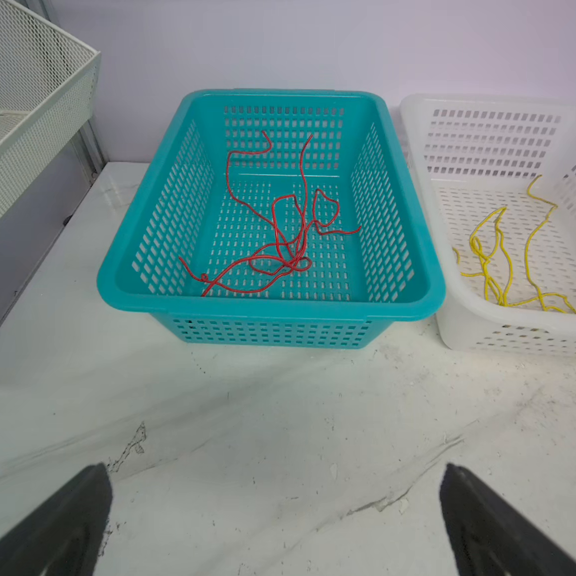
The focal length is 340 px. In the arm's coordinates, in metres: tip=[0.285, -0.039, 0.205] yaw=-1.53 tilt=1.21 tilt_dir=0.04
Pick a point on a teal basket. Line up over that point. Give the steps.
Teal basket: at (372, 282)
Spot straight below the gripper: (278, 572)
Offset right in the picture ≈ 0.100 m
Offset up in the picture ≈ 0.219 m
Picture right, in the arm's axes = (cos(yaw), sin(yaw)) = (cos(-1.53), sin(-1.53)) = (0.041, -0.999)
Picture up, in the arm's axes = (-sin(yaw), cos(yaw)) = (0.999, 0.041)
Move = offset right * picture right + offset up * picture up = 0.100 * (0.041, -0.999) + 0.219 * (0.999, 0.041) = (0.223, -0.091) m
Goal = tip + move = (0.285, -0.039) + (0.223, -0.091) = (0.508, -0.130) m
Distance to move = sqrt(0.223^2 + (-0.091)^2) = 0.241 m
Lined up before moving (within 0.02 m)? 0.241 >= 0.02, so no
